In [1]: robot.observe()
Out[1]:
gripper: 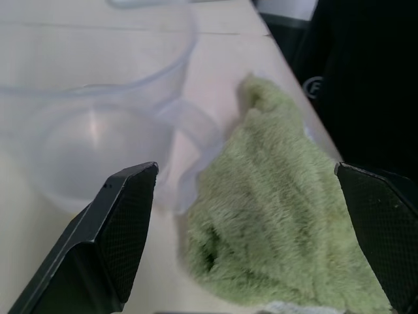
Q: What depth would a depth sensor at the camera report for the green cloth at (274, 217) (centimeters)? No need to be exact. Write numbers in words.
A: Thirteen centimetres.
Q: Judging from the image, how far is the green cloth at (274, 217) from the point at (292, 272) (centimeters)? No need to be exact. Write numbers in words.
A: Three centimetres.
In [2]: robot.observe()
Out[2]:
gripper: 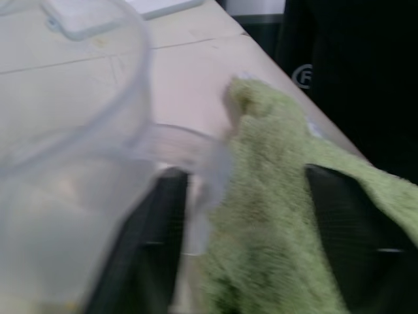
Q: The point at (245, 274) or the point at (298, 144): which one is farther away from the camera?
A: The point at (298, 144).
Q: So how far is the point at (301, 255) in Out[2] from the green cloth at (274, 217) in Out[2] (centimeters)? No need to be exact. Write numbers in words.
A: Two centimetres.
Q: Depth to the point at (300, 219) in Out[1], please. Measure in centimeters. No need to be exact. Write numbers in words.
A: Thirteen centimetres.
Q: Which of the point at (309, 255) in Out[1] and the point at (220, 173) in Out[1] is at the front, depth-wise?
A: The point at (309, 255) in Out[1].
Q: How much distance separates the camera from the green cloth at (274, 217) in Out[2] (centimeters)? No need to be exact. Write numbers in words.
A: Eleven centimetres.
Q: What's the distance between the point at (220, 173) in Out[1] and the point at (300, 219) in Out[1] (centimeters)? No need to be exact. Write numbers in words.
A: Five centimetres.
